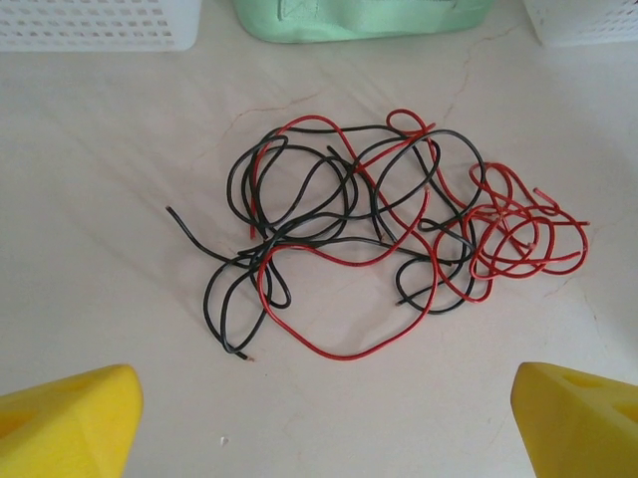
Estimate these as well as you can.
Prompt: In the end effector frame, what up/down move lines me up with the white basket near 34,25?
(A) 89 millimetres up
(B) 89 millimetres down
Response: A

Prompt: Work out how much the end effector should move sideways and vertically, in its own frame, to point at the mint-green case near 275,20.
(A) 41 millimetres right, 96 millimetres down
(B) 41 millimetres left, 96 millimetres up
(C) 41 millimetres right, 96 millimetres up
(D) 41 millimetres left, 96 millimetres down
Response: B

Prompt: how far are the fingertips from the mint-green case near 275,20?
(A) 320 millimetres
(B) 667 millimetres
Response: A

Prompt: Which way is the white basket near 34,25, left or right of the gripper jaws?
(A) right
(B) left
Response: B

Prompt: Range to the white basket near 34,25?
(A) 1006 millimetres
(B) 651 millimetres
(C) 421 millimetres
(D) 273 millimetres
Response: D

